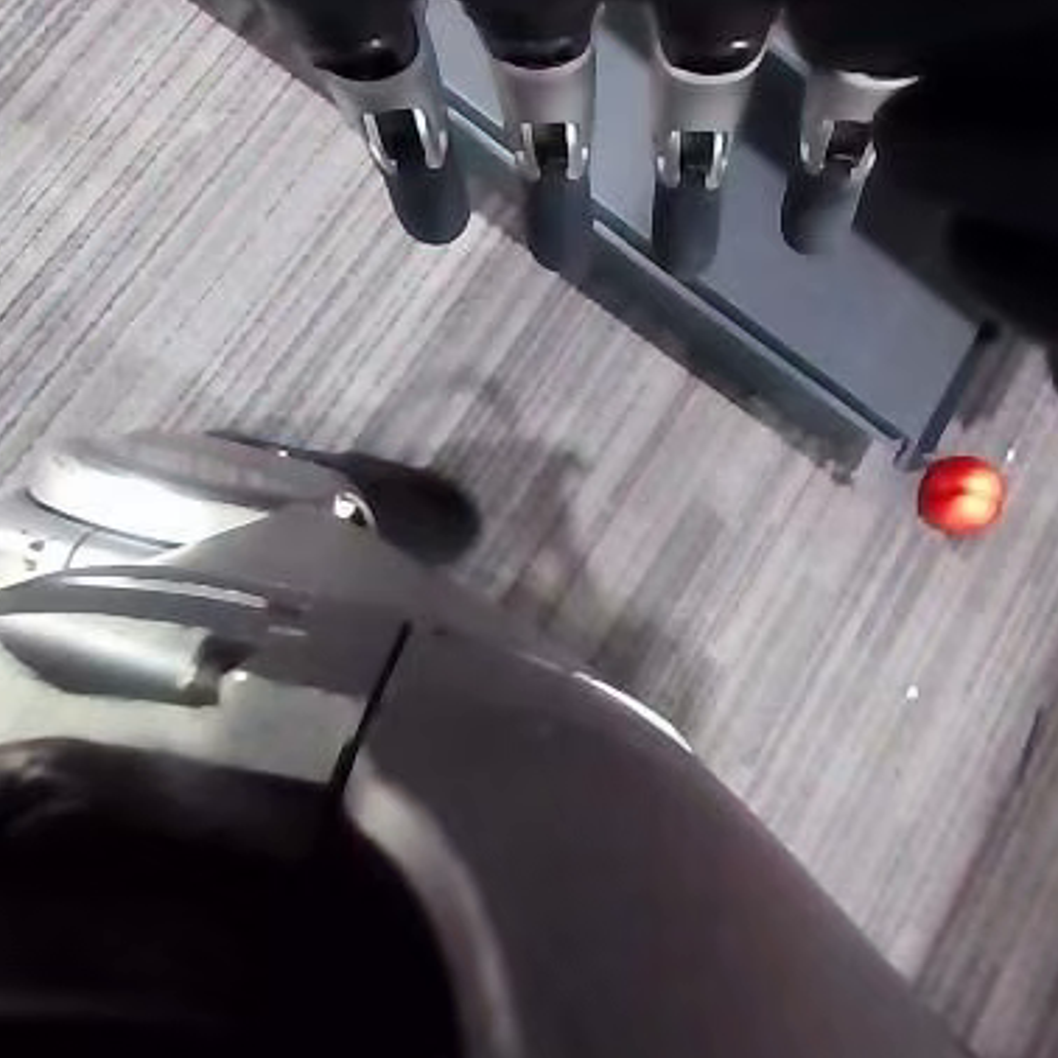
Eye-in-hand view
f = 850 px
the small red ball grip opening: 6.2 centimetres.
the small red ball camera range: 65.3 centimetres.
